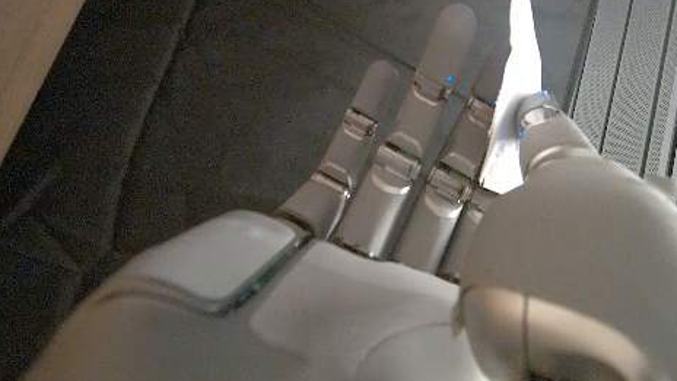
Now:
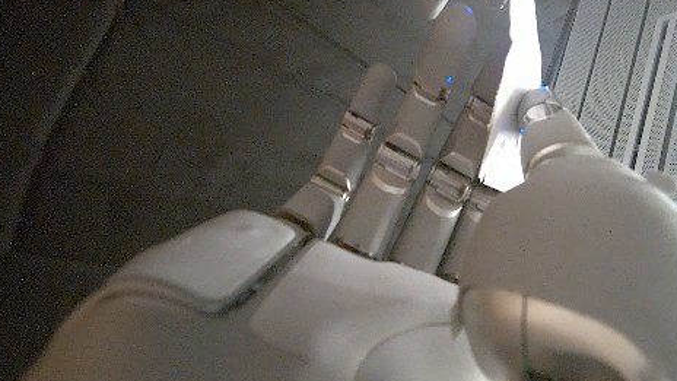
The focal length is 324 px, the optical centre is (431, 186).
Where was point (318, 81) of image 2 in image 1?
[355, 80]
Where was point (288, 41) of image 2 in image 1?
[325, 45]
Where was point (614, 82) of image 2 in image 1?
[648, 57]
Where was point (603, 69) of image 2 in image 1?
[634, 45]
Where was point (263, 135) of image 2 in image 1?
[308, 135]
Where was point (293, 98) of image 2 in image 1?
[333, 98]
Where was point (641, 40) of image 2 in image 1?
[674, 10]
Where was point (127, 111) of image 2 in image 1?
[193, 122]
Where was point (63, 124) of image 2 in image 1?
[143, 137]
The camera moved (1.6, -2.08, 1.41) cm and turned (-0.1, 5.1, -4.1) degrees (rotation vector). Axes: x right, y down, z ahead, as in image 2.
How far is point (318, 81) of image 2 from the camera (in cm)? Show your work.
Same point in image 1: (355, 80)
Lens distortion: small, but non-square pixels can throw off triangulation
Depth: about 52.3 cm
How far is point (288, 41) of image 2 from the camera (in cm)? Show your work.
Same point in image 1: (325, 45)
Lens distortion: small, but non-square pixels can throw off triangulation
Depth: about 49.4 cm
